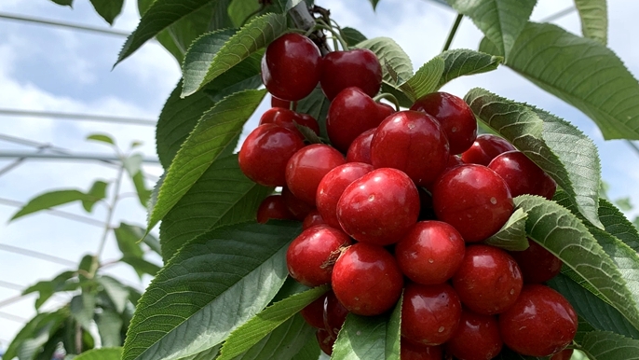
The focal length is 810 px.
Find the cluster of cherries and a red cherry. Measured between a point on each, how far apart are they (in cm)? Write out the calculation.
Cluster of cherries: pixel (410, 235), depth ≈ 24.1 cm
Red cherry: pixel (379, 207), depth ≈ 23.2 cm
Offset across the image ≈ 1.2 cm
Depth offset = 24.1 - 23.2 = 0.9 cm
Straight-line distance = √(offset across the image² + depth offset²) = √(1.2² + 0.9²) = 1.5 cm
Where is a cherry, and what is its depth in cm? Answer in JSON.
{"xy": [472, 200], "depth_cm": 24.1}
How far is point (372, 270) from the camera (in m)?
0.235
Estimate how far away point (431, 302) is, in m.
0.236
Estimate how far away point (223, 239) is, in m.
0.278
